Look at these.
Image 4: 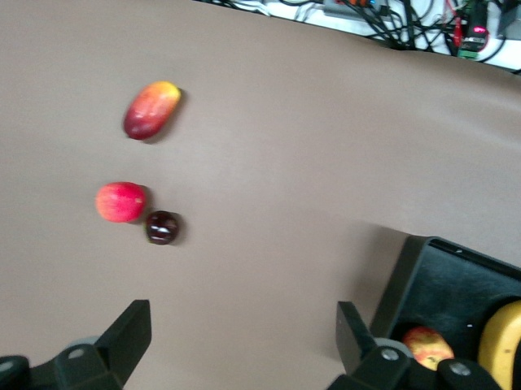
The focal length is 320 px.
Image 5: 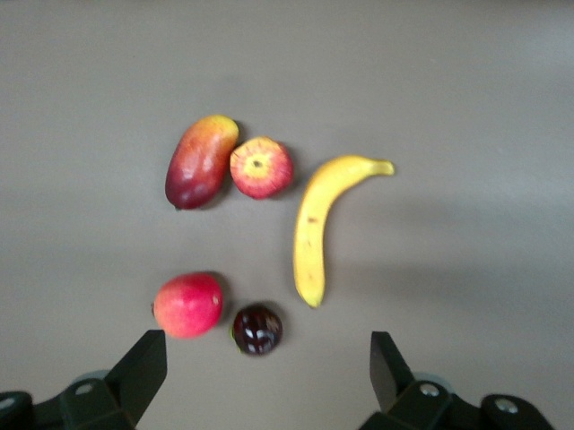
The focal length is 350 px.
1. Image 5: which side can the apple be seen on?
Left
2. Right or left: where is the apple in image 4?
Left
